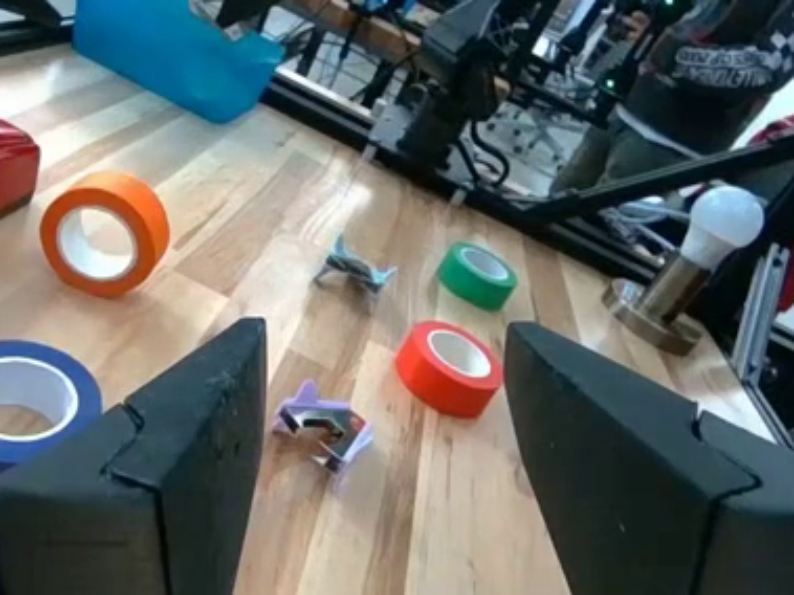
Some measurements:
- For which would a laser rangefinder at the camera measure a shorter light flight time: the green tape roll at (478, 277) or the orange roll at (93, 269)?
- The orange roll.
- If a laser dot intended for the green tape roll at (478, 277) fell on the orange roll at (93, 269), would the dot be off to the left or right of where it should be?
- Left.
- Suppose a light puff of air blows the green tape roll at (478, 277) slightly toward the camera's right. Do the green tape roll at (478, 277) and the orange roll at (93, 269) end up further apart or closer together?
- Further apart.
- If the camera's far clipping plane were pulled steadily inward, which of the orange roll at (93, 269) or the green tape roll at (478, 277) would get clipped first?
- The green tape roll.
